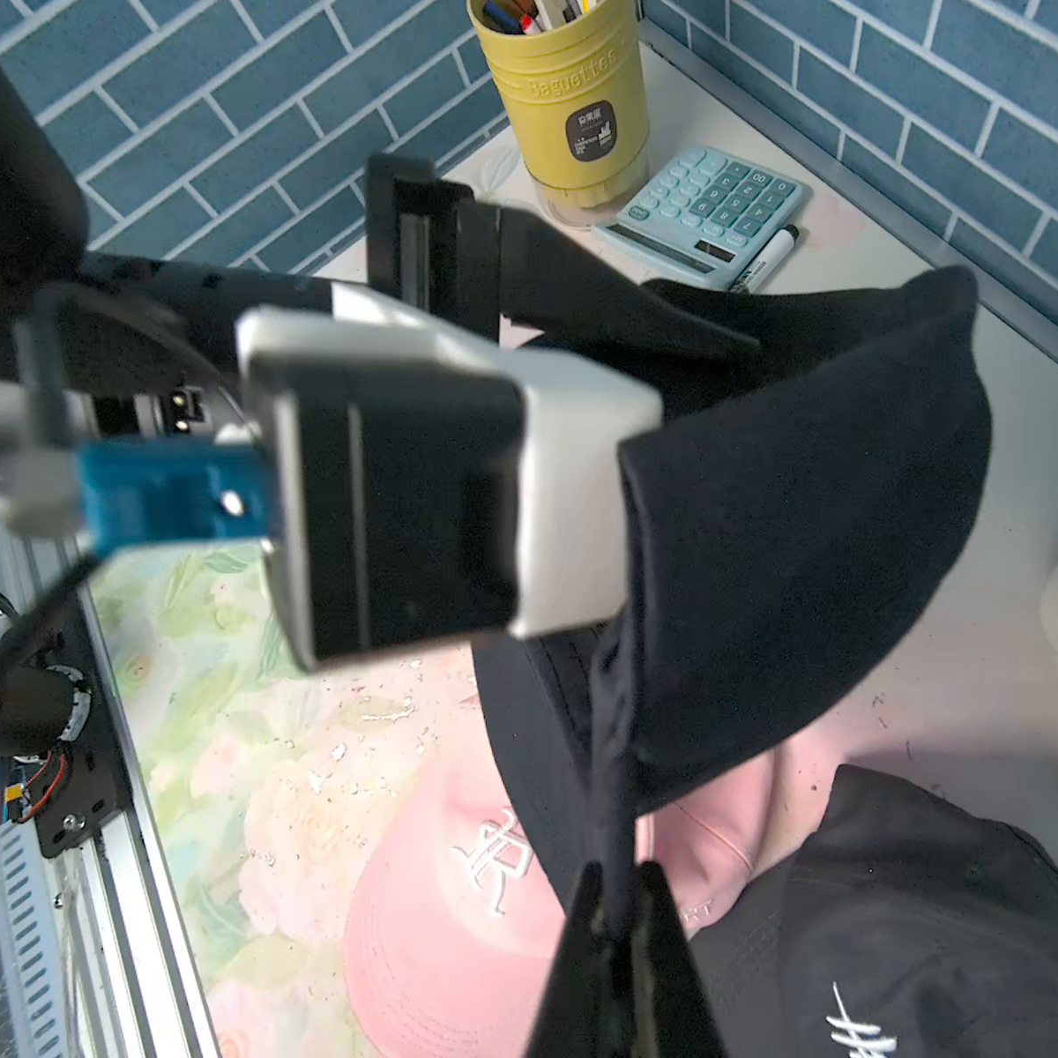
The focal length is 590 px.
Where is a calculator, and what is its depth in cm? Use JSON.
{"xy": [705, 214], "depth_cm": 49.1}
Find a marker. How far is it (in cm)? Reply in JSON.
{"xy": [770, 255], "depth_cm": 47.3}
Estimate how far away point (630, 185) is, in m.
0.505
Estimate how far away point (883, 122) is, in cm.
45.9
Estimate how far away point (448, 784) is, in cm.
35.6
